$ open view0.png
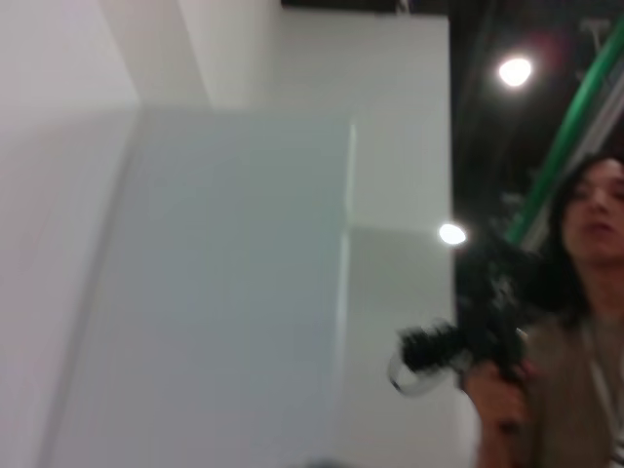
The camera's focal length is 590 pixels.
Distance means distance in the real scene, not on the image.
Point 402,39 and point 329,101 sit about 46.3 cm from each other.
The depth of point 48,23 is 76.5 cm.
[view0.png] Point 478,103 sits 377.7 cm from the camera.
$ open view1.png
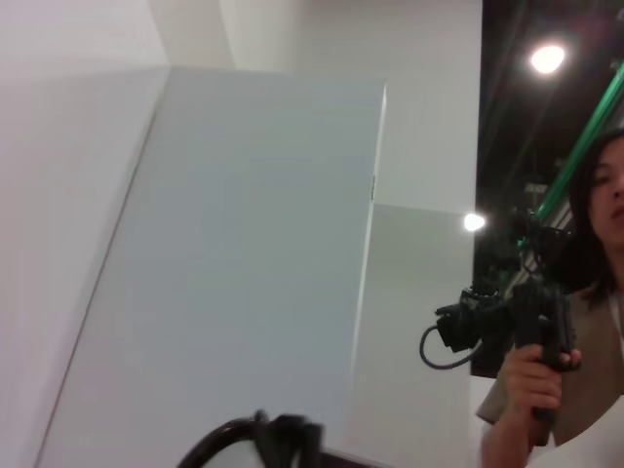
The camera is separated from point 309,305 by 84.3 cm.
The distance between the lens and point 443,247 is 189.2 cm.
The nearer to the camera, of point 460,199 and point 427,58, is point 460,199.
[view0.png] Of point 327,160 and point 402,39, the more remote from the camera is point 402,39.
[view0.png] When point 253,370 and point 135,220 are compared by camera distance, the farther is point 135,220.
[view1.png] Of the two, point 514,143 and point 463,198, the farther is point 514,143.
